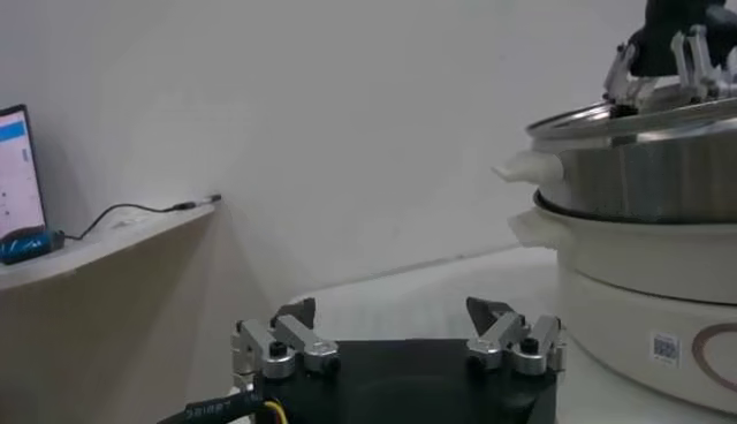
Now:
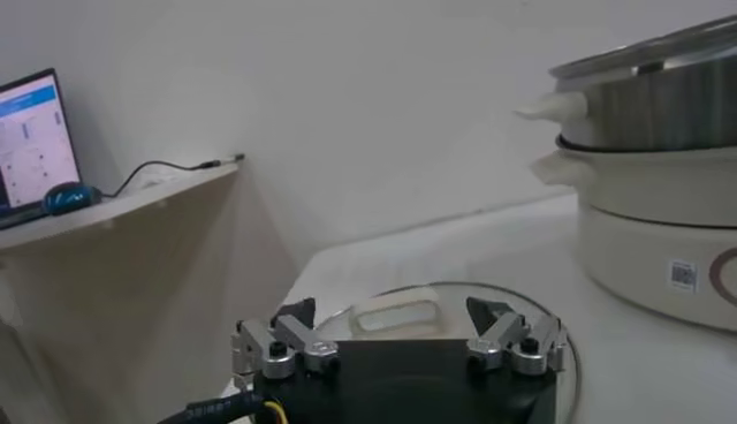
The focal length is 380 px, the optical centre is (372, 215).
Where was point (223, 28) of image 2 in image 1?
[204, 70]
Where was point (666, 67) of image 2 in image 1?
[638, 141]
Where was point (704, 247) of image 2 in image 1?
[686, 321]
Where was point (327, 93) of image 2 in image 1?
[307, 137]
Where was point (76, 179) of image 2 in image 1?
[40, 220]
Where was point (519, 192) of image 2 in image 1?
[500, 238]
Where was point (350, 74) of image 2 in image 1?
[331, 118]
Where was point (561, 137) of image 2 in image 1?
[539, 194]
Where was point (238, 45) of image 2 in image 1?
[219, 87]
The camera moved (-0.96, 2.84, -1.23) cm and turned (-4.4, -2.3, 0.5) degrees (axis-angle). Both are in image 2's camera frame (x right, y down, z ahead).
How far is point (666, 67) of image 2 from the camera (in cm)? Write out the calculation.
In image 1: (638, 141)
Lens distortion: small
Corrected for the turn = (638, 141) rotated by (4.4, 2.3, -0.5) degrees = (666, 105)
Parallax in y = 105 − 67 = 38 px
Pixels from centre = 105 − 215 = -110 px
Depth = (focal length × move down − pixels from centre × move ahead) ÷ parallax = (380 × 2.84 − (-110) × (-1.23)) ÷ 38 = (1079.2 − 135.3) ÷ 38 = 943.9 ÷ 38 = 24.8 cm
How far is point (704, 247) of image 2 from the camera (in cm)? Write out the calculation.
In image 1: (686, 321)
Lens distortion: small
Corrected for the turn = (686, 321) rotated by (4.4, 2.3, -0.5) degrees = (707, 290)
Parallax in y = 290 − 247 = 43 px
Pixels from centre = 290 − 215 = 75 px
Depth = (focal length × move down − pixels from centre × move ahead) ÷ parallax = (380 × 2.84 − 75 × (-1.23)) ÷ 43 = (1079.2 − (-92.25)) ÷ 43 = 1171.45 ÷ 43 = 27.2 cm
